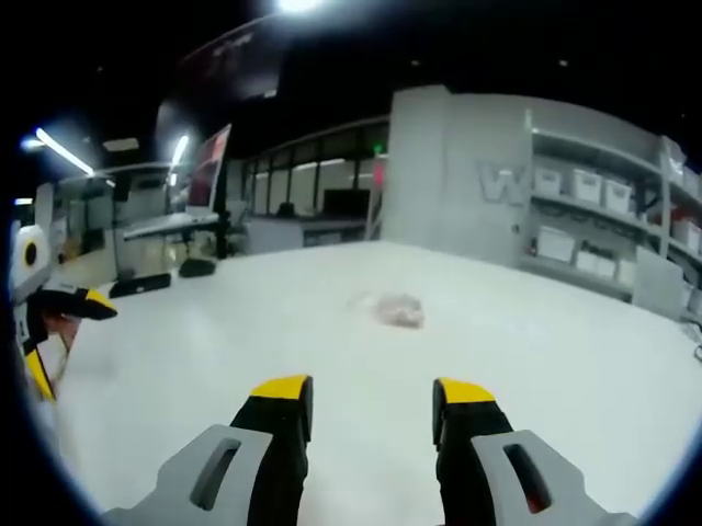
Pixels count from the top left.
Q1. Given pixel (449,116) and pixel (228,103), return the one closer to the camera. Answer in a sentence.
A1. Pixel (228,103) is closer.

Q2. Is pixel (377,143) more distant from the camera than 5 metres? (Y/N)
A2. N

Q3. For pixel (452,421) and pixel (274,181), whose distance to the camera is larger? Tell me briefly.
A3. pixel (274,181)

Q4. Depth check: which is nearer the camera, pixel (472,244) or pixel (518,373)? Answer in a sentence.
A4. Pixel (518,373) is closest.

